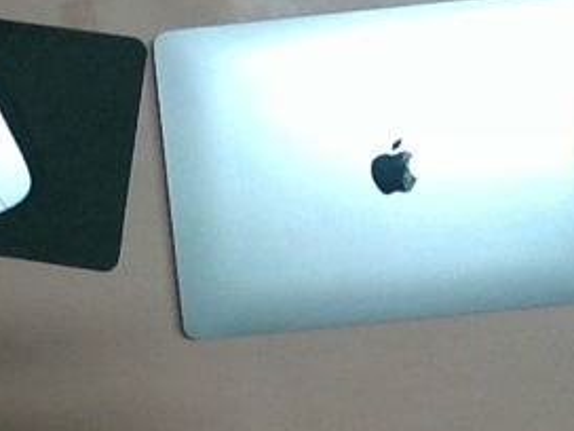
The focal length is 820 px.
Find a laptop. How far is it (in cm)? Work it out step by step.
Location: (406, 163)
Opposite edges: (377, 11), (409, 318)
Apparent size = sqrt((409 - 377)^2 + (318 - 11)^2) = 309 px
Actual size: about 20.8 cm
Distance = focal length * actual size / apparent size = 820 * 20.8 / 309 = 55.2 cm
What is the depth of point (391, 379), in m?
0.568
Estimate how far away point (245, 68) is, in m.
0.547
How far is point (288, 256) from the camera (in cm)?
55.8
